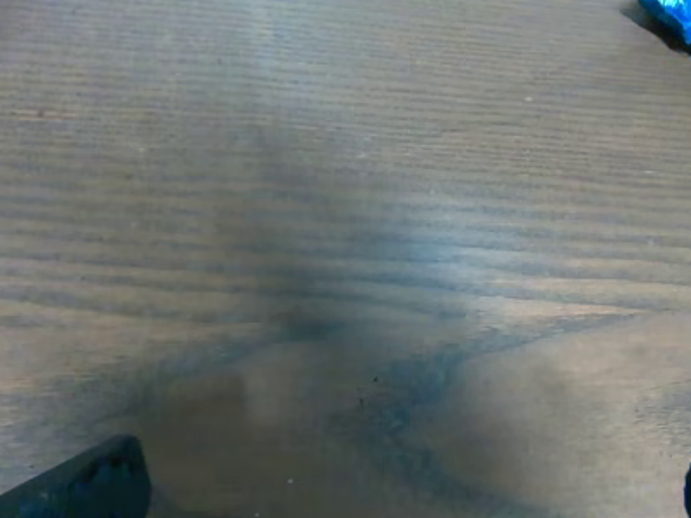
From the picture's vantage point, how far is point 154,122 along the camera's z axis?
21.8 centimetres

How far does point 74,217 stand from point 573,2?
237 mm

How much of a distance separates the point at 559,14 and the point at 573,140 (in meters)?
0.074

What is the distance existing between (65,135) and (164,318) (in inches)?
3.16

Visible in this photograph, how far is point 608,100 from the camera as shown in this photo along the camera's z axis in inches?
9.39

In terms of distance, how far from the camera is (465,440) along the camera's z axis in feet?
0.570

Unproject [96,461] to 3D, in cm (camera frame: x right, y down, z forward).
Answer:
(-3.7, 3.1, 8.9)

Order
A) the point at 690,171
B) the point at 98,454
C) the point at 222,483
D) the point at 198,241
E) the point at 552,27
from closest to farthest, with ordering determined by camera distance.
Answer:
1. the point at 98,454
2. the point at 222,483
3. the point at 198,241
4. the point at 690,171
5. the point at 552,27

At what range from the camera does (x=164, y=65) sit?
0.757 feet

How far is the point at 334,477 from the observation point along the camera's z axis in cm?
16.8

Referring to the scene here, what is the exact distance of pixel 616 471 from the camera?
0.171 m

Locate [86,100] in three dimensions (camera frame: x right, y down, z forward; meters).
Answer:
(-0.094, -0.058, 0.221)

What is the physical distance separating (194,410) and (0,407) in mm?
53

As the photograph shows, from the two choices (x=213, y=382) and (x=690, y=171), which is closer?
(x=213, y=382)

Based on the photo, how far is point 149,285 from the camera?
19.1cm

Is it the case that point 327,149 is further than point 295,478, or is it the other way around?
point 327,149

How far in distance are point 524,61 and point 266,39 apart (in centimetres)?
11.1

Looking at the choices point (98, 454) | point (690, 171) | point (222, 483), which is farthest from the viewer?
point (690, 171)

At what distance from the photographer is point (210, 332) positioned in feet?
0.607

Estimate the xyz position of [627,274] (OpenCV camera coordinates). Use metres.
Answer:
(0.106, 0.006, 0.202)

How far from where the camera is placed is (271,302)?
0.190 metres

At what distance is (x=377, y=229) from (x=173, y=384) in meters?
0.084
